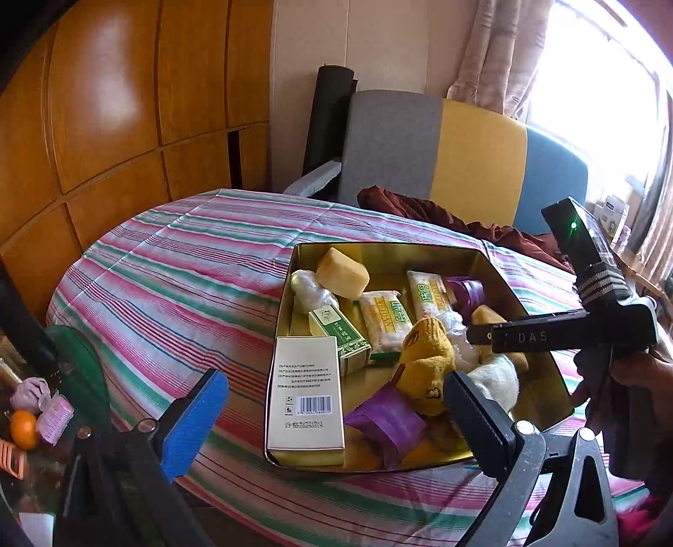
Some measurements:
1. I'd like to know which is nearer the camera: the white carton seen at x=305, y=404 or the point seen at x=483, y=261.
The nearer one is the white carton.
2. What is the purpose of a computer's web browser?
A web browser is used to access and display websites.
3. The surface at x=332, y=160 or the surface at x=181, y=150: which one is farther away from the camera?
The surface at x=332, y=160.
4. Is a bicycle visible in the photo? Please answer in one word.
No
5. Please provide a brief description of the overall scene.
A table covered with a striped cloth holds a golden tray filled with assorted items, including packets, cartons and a yellow plush toy. A hand holds a black gripper device at the right, while curved wooden panelling and a chair with grey, yellow and blue sections stand behind the table.
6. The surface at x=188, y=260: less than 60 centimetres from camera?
Yes.
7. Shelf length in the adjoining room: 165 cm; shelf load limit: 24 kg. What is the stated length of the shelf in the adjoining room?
The stated length of the shelf is 165 cm.
